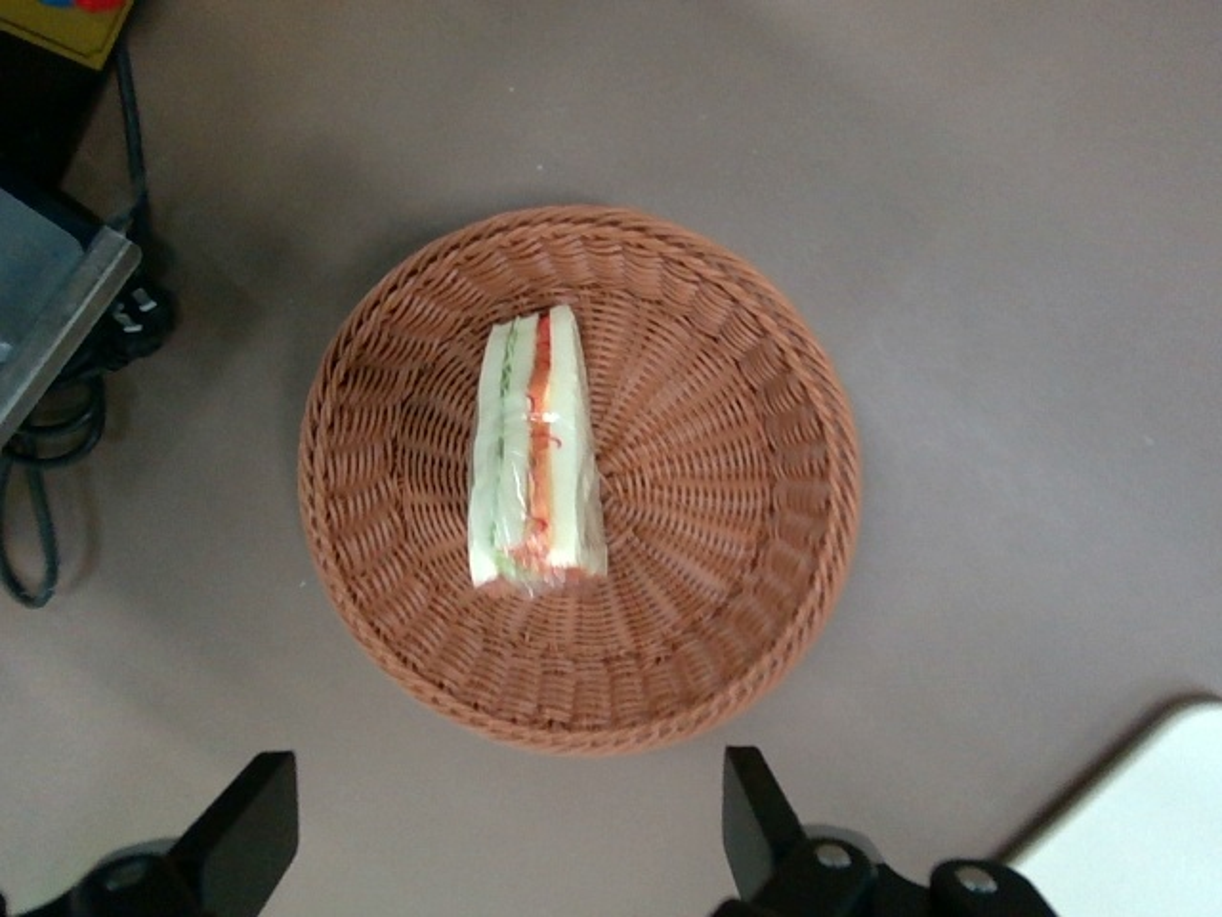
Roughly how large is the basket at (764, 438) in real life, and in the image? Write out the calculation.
Real span ≈ 29.2 cm
Opposite edges: (298, 479), (858, 479)
Apparent span = 858 - 298 = 560 px
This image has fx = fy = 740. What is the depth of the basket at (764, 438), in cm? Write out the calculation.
Distance = focal length × real span / apparent span = 740 × 29.2 / 560 = 38.6 cm
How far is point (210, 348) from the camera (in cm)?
43.5
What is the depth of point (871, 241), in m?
0.397
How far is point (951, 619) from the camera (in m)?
0.433
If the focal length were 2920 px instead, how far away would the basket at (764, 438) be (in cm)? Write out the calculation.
Distance = focal length × real span / apparent span = 2920 × 29.2 / 560 = 152.3 cm
